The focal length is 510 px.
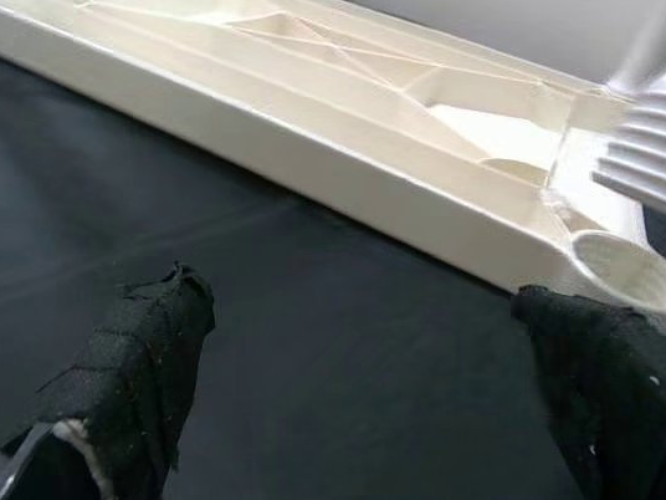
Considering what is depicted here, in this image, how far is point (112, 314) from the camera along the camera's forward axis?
0.079m

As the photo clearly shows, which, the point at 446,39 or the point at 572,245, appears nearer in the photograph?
the point at 572,245

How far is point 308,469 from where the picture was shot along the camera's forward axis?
0.170 m

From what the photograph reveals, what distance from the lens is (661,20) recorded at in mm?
448

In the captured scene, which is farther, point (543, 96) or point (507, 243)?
point (543, 96)

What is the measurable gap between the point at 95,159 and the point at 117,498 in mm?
266

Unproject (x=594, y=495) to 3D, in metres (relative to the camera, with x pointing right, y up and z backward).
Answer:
(0.040, -0.037, -0.077)

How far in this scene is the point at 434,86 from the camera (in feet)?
1.433

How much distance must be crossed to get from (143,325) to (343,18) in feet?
1.697

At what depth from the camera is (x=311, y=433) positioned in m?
0.180

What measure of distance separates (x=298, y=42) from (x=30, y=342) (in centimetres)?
32.8

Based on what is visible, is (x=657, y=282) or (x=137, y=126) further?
(x=137, y=126)

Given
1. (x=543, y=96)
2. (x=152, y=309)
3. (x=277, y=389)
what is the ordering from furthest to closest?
(x=543, y=96) > (x=277, y=389) > (x=152, y=309)

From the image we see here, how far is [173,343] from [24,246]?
185 mm

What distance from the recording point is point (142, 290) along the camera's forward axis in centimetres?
8.8

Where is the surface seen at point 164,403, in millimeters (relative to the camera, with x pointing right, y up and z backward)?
(-26, -23, -77)

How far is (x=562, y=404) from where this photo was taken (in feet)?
0.289

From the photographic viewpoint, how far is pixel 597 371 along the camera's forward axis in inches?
3.13

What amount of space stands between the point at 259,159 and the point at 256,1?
335mm

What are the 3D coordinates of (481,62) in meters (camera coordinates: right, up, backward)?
(0.151, 0.190, -0.502)

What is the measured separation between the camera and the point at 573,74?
0.592m

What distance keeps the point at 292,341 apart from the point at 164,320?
0.441ft

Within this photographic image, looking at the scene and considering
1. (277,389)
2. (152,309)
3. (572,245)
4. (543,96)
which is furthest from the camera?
(543,96)
